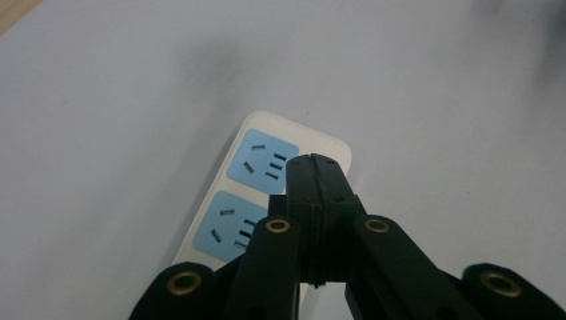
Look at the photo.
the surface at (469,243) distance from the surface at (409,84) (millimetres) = 122
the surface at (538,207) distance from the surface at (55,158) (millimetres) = 332
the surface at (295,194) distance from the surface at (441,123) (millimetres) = 180
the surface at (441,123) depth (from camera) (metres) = 0.215
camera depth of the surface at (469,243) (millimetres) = 185
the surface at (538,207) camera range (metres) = 0.194
